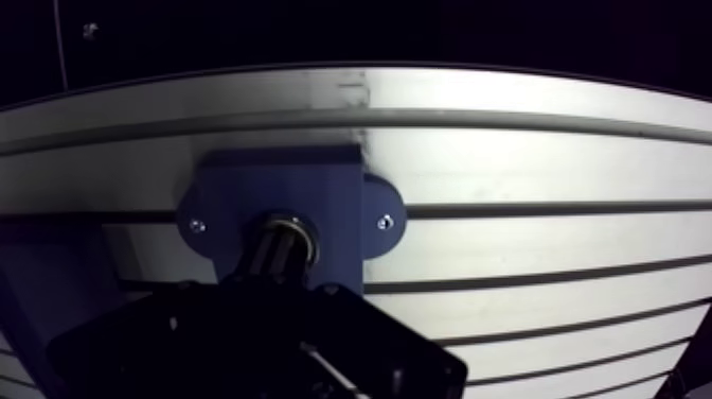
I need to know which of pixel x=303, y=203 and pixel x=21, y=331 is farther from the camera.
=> pixel x=21, y=331
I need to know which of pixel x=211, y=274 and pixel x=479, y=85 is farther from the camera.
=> pixel x=211, y=274
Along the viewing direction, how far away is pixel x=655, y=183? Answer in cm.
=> 20 centimeters
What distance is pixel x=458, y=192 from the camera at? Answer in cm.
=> 20 centimeters
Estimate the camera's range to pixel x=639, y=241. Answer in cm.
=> 22 centimeters
